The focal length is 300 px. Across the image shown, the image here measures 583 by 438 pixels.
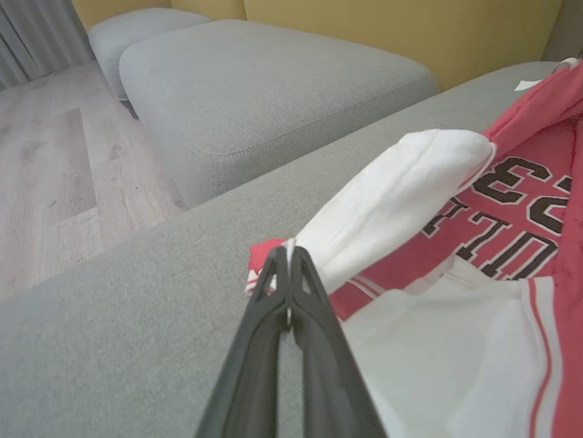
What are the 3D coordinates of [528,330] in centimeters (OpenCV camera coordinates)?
(13.1, 6.1, 15.8)

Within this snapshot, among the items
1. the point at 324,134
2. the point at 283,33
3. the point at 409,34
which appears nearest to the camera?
the point at 324,134

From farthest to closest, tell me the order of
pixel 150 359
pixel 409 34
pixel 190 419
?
pixel 409 34, pixel 150 359, pixel 190 419

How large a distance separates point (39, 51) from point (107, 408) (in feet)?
11.352

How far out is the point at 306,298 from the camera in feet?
0.261

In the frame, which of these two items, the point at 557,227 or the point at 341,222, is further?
the point at 557,227

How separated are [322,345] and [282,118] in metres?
0.486

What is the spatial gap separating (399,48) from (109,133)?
4.376ft

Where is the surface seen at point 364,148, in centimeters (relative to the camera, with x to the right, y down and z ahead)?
(8.6, -8.3, 35.7)

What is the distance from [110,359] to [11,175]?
5.072ft

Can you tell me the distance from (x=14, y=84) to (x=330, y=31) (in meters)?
3.044

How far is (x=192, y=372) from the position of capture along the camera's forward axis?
18.0cm

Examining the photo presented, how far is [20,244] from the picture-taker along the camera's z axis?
0.896 m

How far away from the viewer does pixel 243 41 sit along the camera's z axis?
84.3 centimetres

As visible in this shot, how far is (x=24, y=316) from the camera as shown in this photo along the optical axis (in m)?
0.246

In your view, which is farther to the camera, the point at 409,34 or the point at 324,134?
the point at 409,34

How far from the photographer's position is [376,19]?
75.5 centimetres

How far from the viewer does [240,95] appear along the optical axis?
22.14 inches

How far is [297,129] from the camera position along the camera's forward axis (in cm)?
50.6

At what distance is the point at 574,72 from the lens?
27.4cm

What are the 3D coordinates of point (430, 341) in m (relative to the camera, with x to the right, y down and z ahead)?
(0.079, 0.069, 0.164)

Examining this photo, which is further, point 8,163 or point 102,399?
point 8,163

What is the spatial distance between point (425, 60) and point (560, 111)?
0.486 metres
